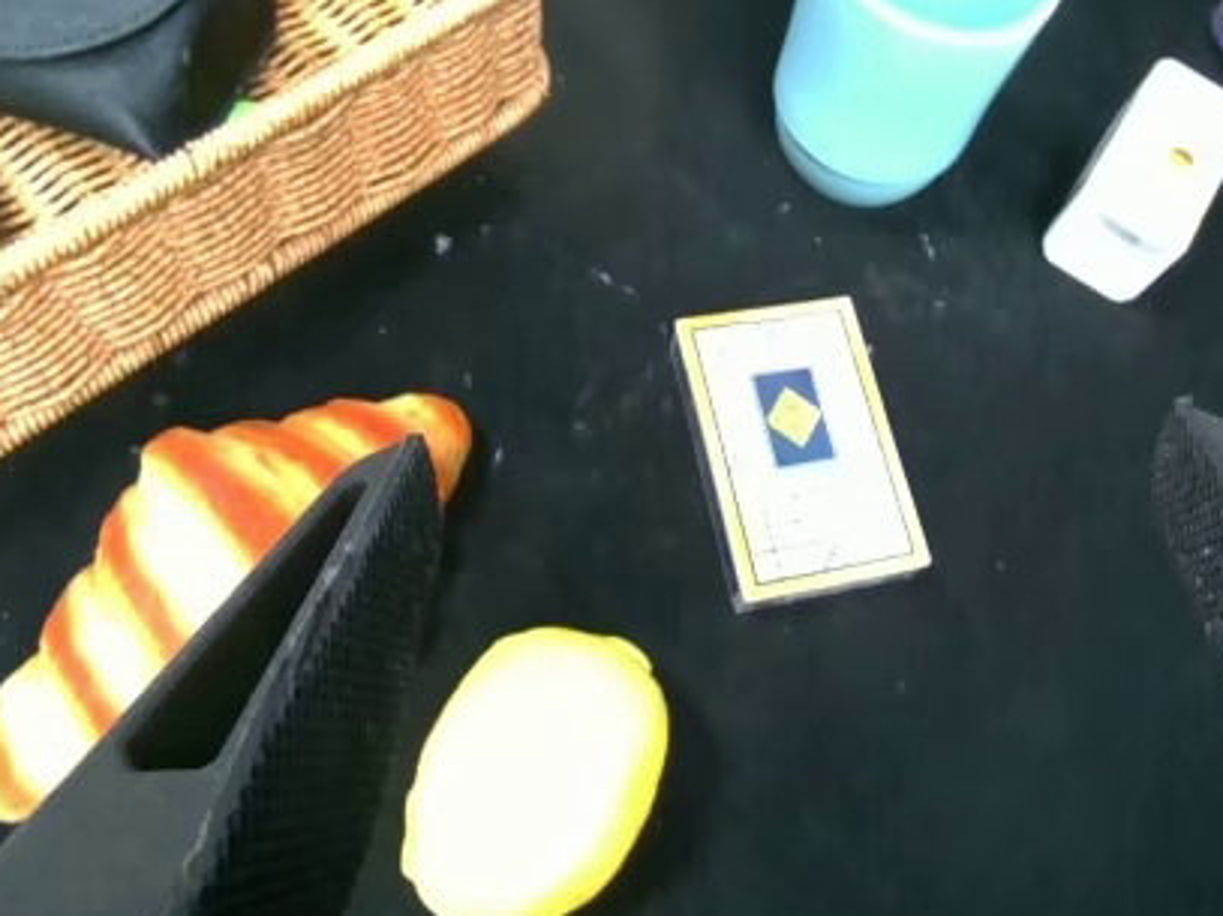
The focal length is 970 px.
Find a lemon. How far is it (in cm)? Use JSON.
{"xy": [539, 770], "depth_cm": 23.1}
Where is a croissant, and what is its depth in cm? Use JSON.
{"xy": [226, 488], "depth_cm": 24.7}
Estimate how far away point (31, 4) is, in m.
0.277
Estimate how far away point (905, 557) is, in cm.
30.4
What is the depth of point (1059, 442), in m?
0.347
